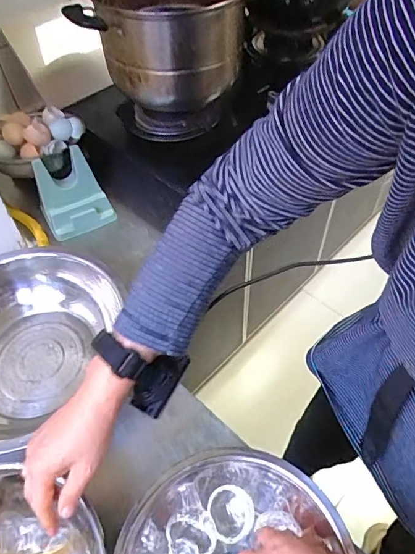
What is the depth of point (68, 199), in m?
0.738
